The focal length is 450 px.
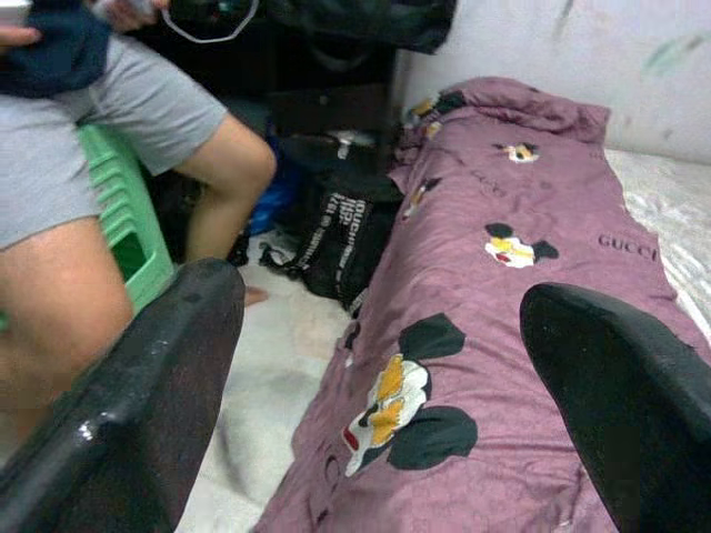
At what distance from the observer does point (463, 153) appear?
1.020 metres

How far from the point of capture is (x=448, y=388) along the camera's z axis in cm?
48.8

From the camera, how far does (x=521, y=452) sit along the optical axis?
1.353 feet

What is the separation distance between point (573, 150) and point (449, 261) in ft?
2.146

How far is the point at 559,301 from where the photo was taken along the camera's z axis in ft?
0.288

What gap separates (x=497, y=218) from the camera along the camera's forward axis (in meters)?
0.819

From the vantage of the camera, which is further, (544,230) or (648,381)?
(544,230)

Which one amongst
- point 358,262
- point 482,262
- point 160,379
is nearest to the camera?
point 160,379

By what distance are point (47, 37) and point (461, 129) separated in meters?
0.887

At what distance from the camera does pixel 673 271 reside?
789mm

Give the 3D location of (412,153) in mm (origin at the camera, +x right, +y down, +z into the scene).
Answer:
(151, -319, 1277)

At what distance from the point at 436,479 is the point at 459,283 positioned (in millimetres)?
304

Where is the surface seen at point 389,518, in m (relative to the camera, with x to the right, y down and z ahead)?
(0.026, 0.217, 0.388)

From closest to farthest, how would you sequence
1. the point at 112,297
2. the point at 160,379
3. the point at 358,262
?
the point at 160,379
the point at 112,297
the point at 358,262

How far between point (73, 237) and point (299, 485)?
53.5 centimetres

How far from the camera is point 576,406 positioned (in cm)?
8.4

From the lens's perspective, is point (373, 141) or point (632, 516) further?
point (373, 141)

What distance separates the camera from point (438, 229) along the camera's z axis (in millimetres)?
782

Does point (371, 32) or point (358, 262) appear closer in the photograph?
point (371, 32)

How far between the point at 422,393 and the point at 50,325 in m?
0.430

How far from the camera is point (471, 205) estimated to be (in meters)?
0.846

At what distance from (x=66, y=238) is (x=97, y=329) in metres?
0.115

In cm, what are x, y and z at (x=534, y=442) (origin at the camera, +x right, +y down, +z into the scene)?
(16.5, 16.6, 42.3)
